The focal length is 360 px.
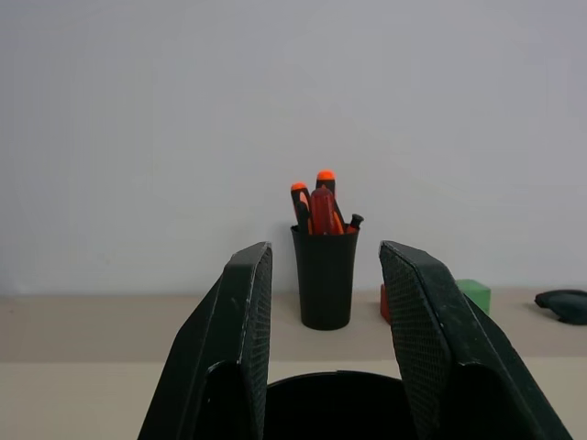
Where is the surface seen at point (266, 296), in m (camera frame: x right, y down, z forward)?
(-0.007, 0.019, 0.093)

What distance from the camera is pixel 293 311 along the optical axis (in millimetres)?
496

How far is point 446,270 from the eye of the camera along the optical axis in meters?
0.075

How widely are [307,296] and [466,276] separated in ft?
0.898

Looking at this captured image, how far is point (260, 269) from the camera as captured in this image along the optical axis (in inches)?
3.26

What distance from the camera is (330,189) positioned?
1.484 feet

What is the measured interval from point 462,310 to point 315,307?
15.31 inches

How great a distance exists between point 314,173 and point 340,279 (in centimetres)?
17.1

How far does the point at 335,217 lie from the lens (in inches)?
17.21

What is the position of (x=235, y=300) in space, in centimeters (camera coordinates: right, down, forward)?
(-1.1, 1.5, 7.0)

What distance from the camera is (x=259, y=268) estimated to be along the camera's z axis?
0.268 ft

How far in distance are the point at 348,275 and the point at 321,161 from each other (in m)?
0.179

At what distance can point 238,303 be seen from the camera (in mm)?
69

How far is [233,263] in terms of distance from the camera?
3.19 inches

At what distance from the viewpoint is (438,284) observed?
7.1cm

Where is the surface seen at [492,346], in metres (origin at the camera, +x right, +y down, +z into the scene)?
(0.034, 0.021, 0.061)
